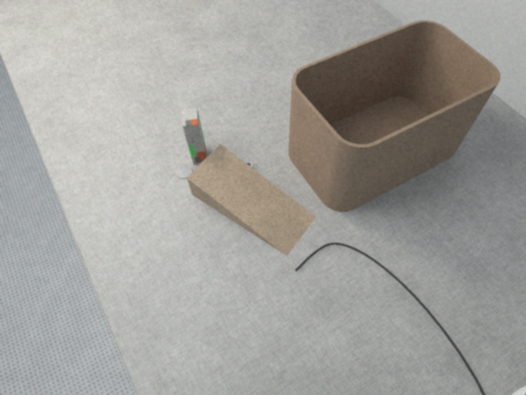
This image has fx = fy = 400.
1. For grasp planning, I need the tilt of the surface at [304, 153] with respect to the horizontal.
90°
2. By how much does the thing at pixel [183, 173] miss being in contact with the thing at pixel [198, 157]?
0.2in
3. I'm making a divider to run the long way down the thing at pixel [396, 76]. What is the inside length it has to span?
9.3in
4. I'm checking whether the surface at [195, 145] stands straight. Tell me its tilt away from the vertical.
0°
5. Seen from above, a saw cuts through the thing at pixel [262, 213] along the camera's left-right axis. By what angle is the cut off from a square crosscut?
52°
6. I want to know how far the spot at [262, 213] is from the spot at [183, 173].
5.7in
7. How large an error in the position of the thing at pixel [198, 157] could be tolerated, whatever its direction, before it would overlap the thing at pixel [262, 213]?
0.7in
